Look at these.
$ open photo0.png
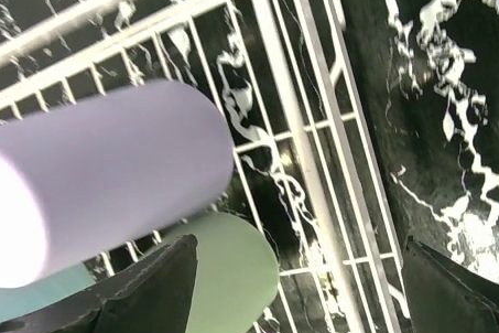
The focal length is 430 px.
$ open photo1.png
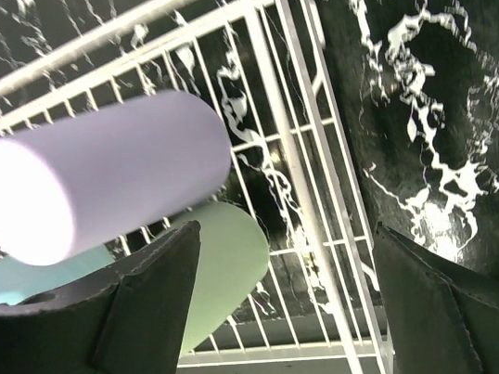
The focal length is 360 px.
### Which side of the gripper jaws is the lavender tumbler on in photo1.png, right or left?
left

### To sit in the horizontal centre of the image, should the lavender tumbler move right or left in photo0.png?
right

